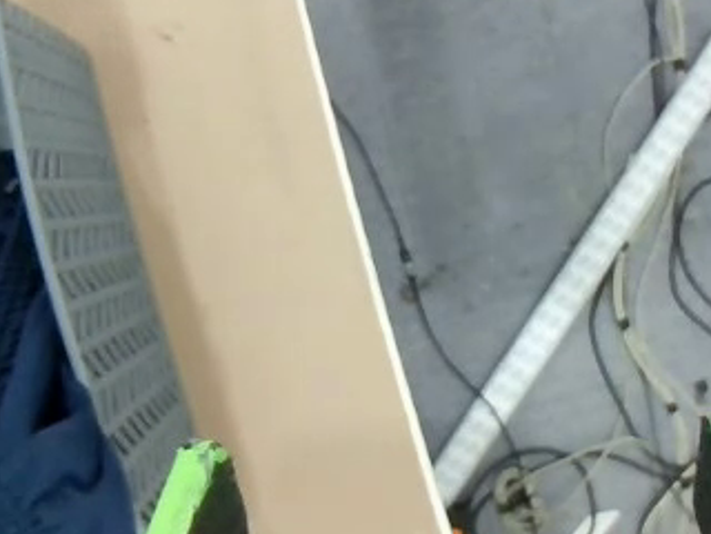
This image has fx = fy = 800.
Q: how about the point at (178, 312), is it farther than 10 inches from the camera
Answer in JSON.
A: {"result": true}
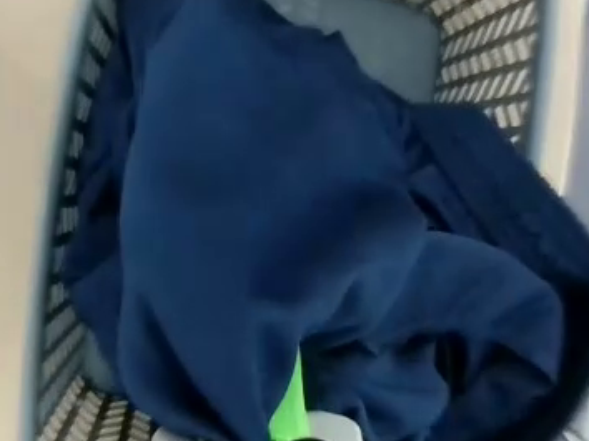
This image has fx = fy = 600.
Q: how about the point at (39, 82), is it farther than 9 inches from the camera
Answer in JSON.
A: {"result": true}
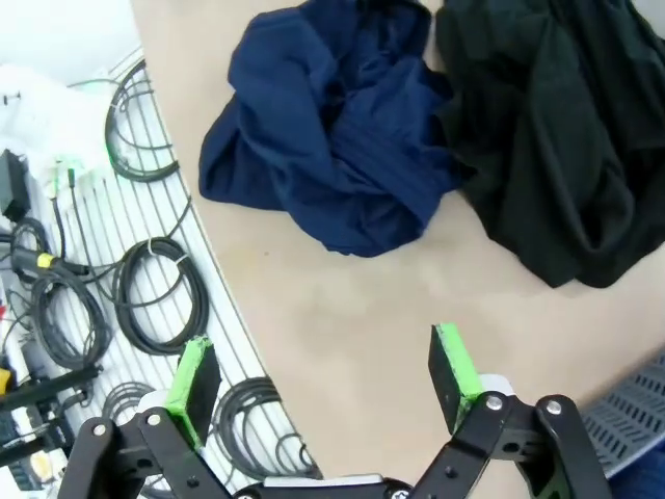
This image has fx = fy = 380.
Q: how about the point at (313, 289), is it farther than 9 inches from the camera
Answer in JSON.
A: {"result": true}
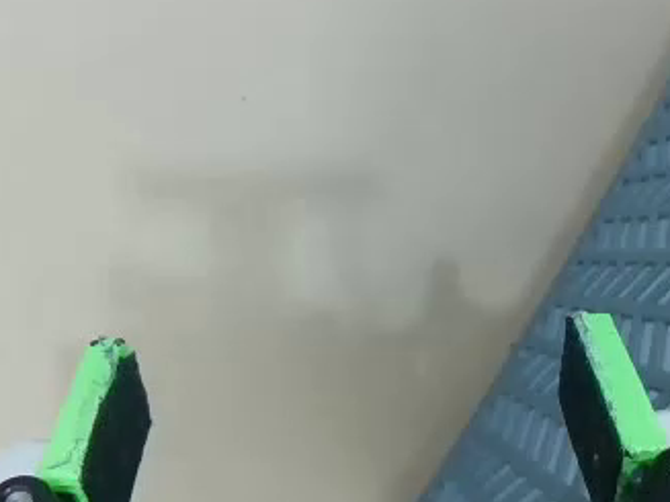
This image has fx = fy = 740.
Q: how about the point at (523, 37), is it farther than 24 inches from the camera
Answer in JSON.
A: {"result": false}
